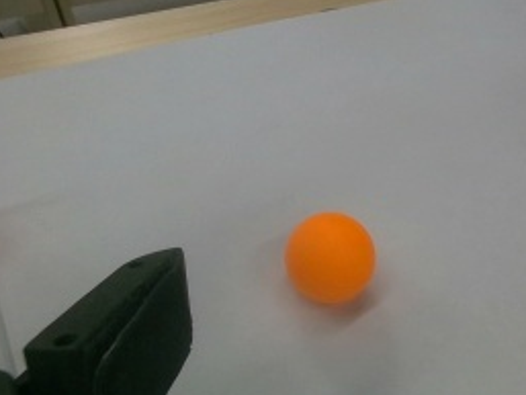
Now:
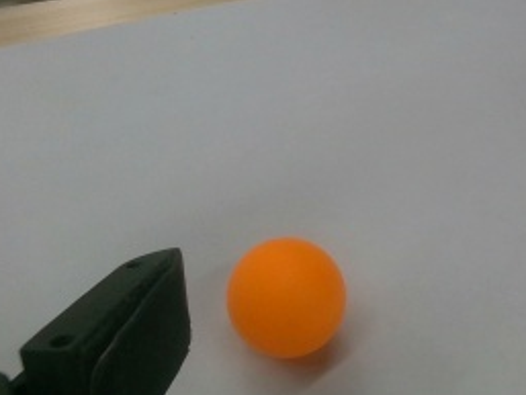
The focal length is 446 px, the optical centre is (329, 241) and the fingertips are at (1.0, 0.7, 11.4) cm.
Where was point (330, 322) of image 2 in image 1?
[363, 278]
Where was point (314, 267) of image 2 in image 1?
[352, 234]
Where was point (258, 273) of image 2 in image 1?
[310, 237]
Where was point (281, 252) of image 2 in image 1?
[326, 223]
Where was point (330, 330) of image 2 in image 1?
[363, 284]
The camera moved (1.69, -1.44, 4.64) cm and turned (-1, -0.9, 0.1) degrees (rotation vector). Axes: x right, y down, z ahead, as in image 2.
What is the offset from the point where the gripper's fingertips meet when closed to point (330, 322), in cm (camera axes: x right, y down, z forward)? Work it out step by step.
Same point in image 1: (363, 278)
Lens distortion: small
Without the rotation = (363, 278) rotated by (1, 0.9, -0.1) degrees = (370, 270)
Shift in y = 270 - 322 = -52 px
Pixels from centre = 270 - 241 = 29 px
Depth = (focal length * move down - pixels from centre * move ahead) / shift = (446 * (-1.44) - 29 * 4.64) / (-52) = (-642.24 - 134.56) / (-52) = -776.8 / (-52) = 14.9 cm
Right of the camera = (x - centre x) * depth / focal length = (330 - 329) * 14.9 / 446 = 0.0 cm
Down from the camera = (y - centre y) * depth / focal length = (322 - 241) * 14.9 / 446 = 2.7 cm
From the fingertips = (right, down, depth) - fingertips = (0.0, 2.7, 14.9) - (1.0, 0.7, 11.4) = (-1.0, 2.0, 3.5) cm
Between the fingers? no
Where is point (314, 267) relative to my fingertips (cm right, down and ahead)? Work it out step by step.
Same point in image 1: (352, 234)
Lens distortion: small
Without the rotation = (352, 234) rotated by (1, 0.9, -0.1) degrees = (359, 226)
Shift in x = 359 - 314 = 45 px
Pixels from centre = 359 - 329 = 30 px
Depth = (focal length * move right - pixels from centre * move ahead) / shift = (446 * 1.69 - 30 * 4.64) / 45 = (753.74 - 139.2) / 45 = 614.54 / 45 = 13.7 cm
Right of the camera = (x - centre x) * depth / focal length = (314 - 329) * 13.7 / 446 = -0.5 cm
Down from the camera = (y - centre y) * depth / focal length = (267 - 241) * 13.7 / 446 = 0.8 cm
From the fingertips = (right, down, depth) - fingertips = (-0.5, 0.8, 13.7) - (1.0, 0.7, 11.4) = (-1.5, 0.1, 2.3) cm
Between the fingers? no
